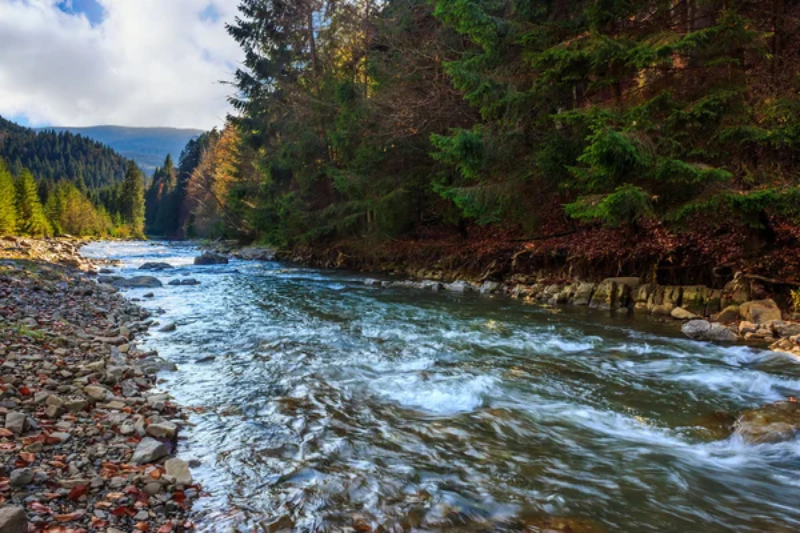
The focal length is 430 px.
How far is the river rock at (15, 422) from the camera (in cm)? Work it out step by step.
Endpoints: (15, 411), (15, 434)
Real size ≈ 17.0 cm
Size in pixels = 434 - 411 = 23 px
Distance = focal length · real size / size in pixels = 430 · 17.0 / 23 = 317.8 cm
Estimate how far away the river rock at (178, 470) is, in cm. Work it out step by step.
Endpoints: (164, 472), (191, 472)
Real size ≈ 19.2 cm
Size in pixels = 191 - 164 = 27 px
Distance = focal length · real size / size in pixels = 430 · 19.2 / 27 = 305.8 cm
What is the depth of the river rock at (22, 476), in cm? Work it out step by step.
Endpoints: (9, 477), (34, 477)
Real size ≈ 14.6 cm
Size in pixels = 34 - 9 = 25 px
Distance = focal length · real size / size in pixels = 430 · 14.6 / 25 = 251.1 cm
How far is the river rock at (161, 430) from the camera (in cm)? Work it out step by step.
Endpoints: (145, 430), (177, 429)
Real size ≈ 27.6 cm
Size in pixels = √((177 - 145)² + (430 - 429)²) = 32 px
Distance = focal length · real size / size in pixels = 430 · 27.6 / 32 = 370.9 cm
